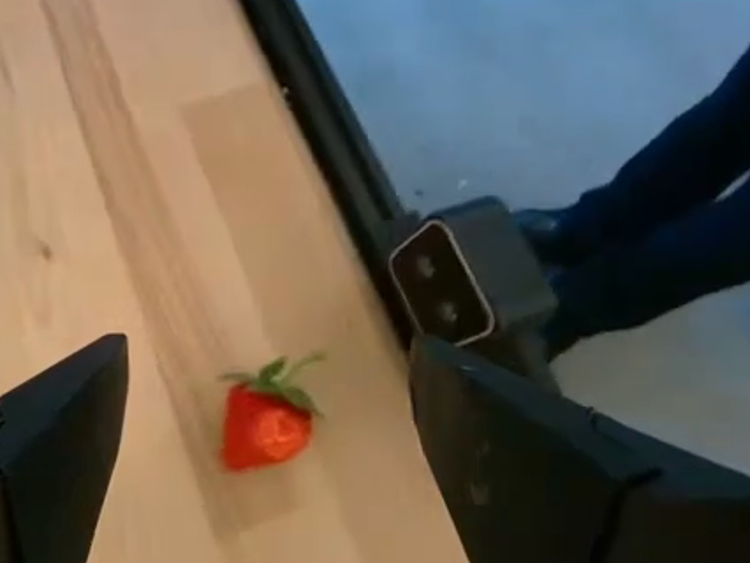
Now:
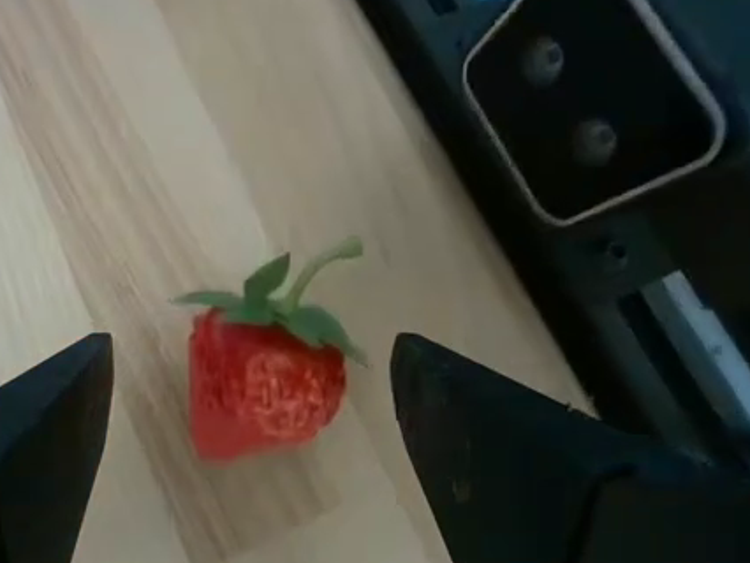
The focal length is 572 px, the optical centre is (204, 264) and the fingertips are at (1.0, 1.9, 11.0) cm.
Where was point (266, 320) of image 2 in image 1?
[272, 392]
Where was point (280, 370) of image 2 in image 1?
[278, 420]
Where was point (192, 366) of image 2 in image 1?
[227, 415]
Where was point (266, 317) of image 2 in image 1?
[272, 390]
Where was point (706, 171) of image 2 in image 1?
[488, 337]
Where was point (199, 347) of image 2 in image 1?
[233, 402]
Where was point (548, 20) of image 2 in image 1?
[427, 249]
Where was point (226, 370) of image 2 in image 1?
[248, 415]
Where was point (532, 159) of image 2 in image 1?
[421, 313]
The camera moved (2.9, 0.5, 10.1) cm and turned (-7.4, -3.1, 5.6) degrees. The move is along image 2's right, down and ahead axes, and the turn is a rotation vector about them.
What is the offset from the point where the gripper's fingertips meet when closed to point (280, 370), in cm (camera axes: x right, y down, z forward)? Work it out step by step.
Same point in image 1: (278, 420)
Lens distortion: small, but the point shifts too little to triangulate reliably
Estimated depth ≈ 11.6 cm
Right of the camera = (x − centre x) × depth / focal length = (280 − 204) × 11.6 / 572 = 1.5 cm
Down from the camera = (y − centre y) × depth / focal length = (370 − 264) × 11.6 / 572 = 2.1 cm
From the fingertips = (right, down, depth) − fingertips = (1.5, 2.1, 11.6) − (1.0, 1.9, 11.0) = (0.5, 0.2, 0.6) cm
Between the fingers? maybe
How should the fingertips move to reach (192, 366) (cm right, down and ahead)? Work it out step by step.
Same point in image 1: (227, 415)
Lens distortion: small
Corrected for the turn = (227, 415) rotated by (7.4, 3.1, -5.6) degrees = (268, 334)
Parallax in x = 268 − 192 = 76 px
Pixels from centre = 268 − 204 = 64 px
Depth = (focal length × move right − pixels from centre × move ahead) / parallax = (572 × 2.9 − 64 × 10.1) / 76 = (1658.8 − 646.4) / 76 = 1012.4 / 76 = 13.3 cm
Right of the camera = (x − centre x) × depth / focal length = (192 − 204) × 13.3 / 572 = -0.3 cm
Down from the camera = (y − centre y) × depth / focal length = (366 − 264) × 13.3 / 572 = 2.4 cm
From the fingertips = (right, down, depth) − fingertips = (-0.3, 2.4, 13.3) − (1.0, 1.9, 11.0) = (-1.3, 0.5, 2.3) cm
Between the fingers? no
